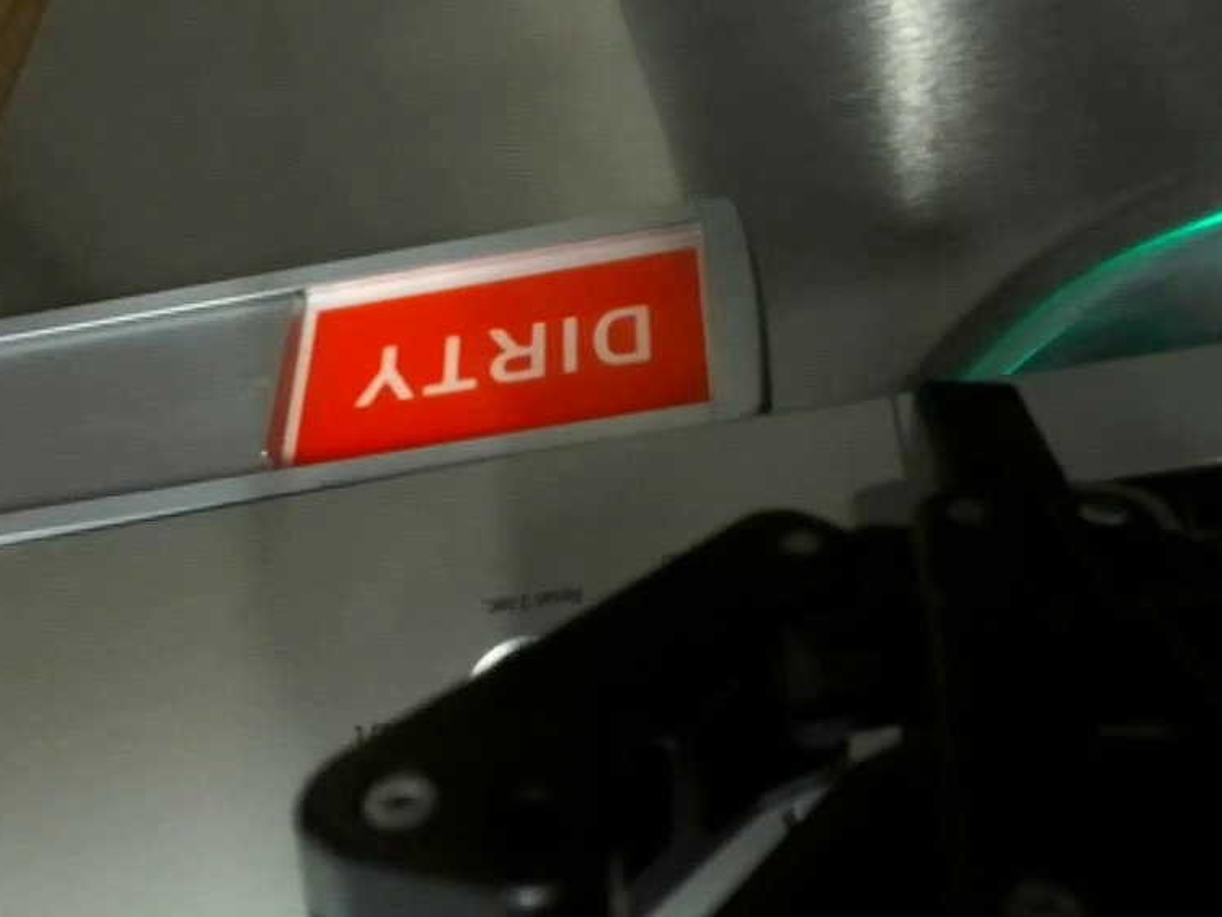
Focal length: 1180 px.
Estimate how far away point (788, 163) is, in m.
0.241
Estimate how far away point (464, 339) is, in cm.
21.9
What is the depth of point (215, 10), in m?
0.300
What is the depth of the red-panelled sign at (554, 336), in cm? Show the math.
Actual span ≈ 7.9 cm
Opposite edges: (284, 378), (703, 314)
Apparent span = √((703 - 284)² + (378 - 314)²) = 424 px
Depth = focal length × actual span / apparent span = 1180 × 7.9 / 424 = 22.0 cm
